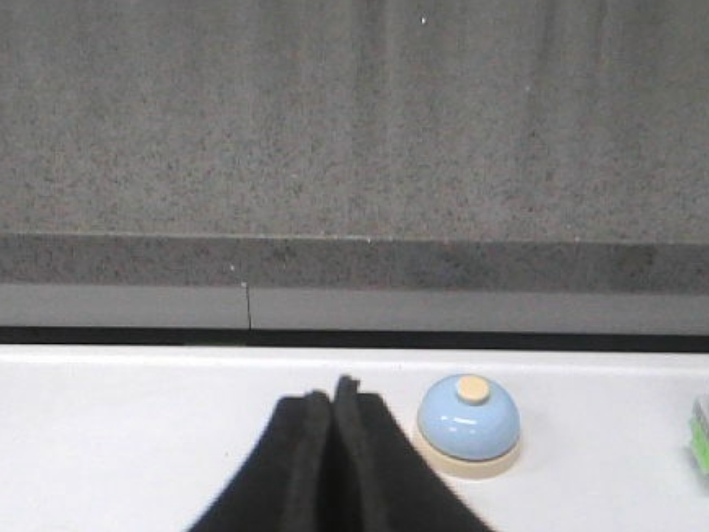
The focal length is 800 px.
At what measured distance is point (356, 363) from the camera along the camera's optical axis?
546 mm

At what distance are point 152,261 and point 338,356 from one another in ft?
0.46

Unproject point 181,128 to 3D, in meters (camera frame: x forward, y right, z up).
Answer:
(0.626, -0.136, 0.109)

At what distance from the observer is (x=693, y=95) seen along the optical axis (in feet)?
2.26

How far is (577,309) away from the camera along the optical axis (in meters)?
0.54

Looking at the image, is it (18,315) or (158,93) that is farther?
(158,93)

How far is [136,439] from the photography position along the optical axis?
0.49 metres

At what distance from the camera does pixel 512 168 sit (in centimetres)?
57.7

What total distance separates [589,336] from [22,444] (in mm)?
374

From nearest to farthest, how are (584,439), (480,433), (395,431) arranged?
1. (395,431)
2. (480,433)
3. (584,439)

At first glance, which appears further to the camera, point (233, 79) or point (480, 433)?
point (233, 79)

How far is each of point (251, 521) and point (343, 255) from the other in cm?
42.5

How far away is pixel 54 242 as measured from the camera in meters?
0.50

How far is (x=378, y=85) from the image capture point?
2.311 ft

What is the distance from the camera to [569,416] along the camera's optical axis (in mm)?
510

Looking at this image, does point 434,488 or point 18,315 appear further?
point 18,315

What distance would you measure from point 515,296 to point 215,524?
0.47 m

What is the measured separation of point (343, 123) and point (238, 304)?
18.4 centimetres

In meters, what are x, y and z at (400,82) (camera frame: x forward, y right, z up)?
(0.712, 0.040, 0.163)

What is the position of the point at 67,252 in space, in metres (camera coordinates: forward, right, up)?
(0.504, -0.183, 0.009)

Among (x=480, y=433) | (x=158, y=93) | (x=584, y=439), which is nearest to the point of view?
(x=480, y=433)

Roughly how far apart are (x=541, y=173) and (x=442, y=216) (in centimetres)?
9.6

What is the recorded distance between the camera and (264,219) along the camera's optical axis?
51.6 centimetres
